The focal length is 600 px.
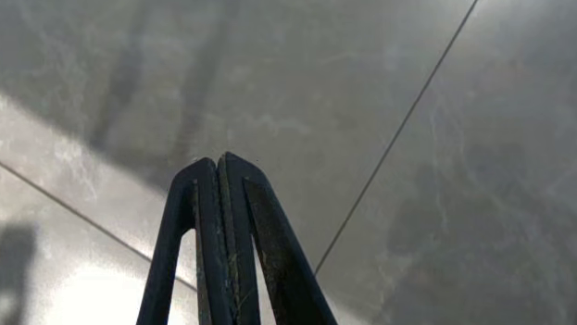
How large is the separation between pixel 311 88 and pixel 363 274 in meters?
0.23

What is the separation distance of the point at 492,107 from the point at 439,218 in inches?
6.11

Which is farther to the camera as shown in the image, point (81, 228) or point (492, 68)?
point (492, 68)

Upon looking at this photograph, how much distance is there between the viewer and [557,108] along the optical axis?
0.79m

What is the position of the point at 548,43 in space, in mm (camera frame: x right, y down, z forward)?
(310, -144, 813)

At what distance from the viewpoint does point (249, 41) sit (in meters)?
0.76

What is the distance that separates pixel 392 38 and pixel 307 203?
0.24 meters

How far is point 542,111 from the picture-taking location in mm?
782

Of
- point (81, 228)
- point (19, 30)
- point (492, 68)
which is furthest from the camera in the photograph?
point (492, 68)

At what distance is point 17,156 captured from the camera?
26.56 inches

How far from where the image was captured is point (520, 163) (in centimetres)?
75.7

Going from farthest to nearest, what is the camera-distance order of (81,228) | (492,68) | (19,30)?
(492,68), (19,30), (81,228)

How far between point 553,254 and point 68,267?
1.792 feet

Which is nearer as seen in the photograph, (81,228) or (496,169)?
(81,228)

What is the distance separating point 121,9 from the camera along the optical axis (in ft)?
2.46

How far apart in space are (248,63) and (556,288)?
1.419 feet

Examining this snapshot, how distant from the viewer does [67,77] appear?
0.71 metres

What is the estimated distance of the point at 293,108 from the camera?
0.74 metres

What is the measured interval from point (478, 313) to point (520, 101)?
0.862 ft

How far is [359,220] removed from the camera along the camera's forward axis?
0.71 meters

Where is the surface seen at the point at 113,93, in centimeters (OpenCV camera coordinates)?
(-21.6, -8.6, 71.6)

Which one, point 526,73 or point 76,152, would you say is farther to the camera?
point 526,73

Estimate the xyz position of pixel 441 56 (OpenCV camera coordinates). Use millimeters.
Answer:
(180, -129, 788)
